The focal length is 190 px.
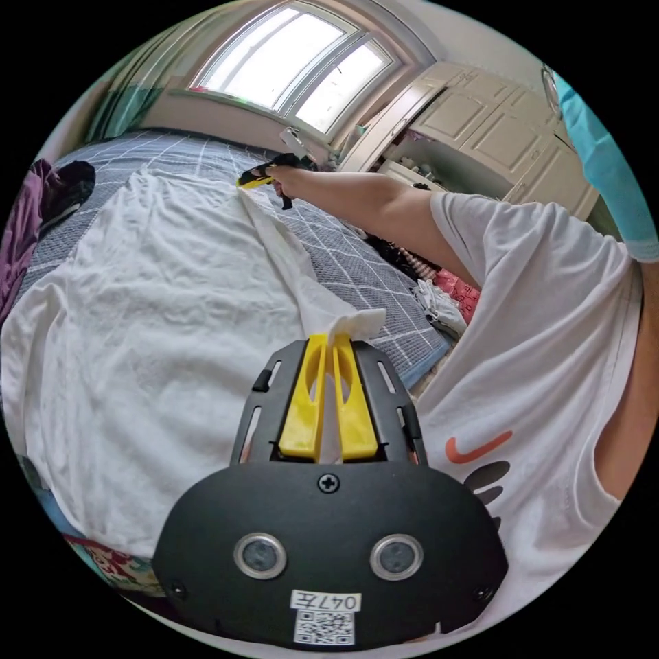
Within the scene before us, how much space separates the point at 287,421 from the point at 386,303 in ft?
1.858

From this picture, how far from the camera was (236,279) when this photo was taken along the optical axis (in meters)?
0.272

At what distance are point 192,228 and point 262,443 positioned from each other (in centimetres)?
40.6

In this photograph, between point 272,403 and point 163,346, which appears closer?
point 272,403

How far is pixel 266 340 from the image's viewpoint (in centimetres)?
23.7

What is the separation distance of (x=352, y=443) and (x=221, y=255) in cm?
34.7

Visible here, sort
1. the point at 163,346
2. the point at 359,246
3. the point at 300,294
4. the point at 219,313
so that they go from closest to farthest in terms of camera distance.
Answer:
the point at 163,346, the point at 219,313, the point at 300,294, the point at 359,246

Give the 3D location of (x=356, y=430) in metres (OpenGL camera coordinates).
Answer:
(0.009, -0.036, -0.068)

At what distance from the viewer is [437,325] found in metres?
0.753

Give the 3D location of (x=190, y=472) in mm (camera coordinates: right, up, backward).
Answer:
(-107, -103, -98)

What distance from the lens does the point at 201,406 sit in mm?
140

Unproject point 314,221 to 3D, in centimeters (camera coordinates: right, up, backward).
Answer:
(-7.9, 47.0, -72.1)

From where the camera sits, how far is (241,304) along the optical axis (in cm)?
24.4

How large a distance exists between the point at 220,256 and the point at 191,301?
12.6cm

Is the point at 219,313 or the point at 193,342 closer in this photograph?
the point at 193,342

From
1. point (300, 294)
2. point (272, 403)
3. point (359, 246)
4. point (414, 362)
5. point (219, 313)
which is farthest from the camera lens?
point (359, 246)

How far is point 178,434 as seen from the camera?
0.112m

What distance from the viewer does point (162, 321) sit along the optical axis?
0.157 metres

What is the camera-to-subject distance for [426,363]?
0.503 m

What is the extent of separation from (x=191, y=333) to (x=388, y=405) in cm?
20.4

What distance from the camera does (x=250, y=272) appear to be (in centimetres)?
30.2

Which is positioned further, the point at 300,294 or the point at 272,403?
the point at 300,294

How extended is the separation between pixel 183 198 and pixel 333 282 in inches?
17.58
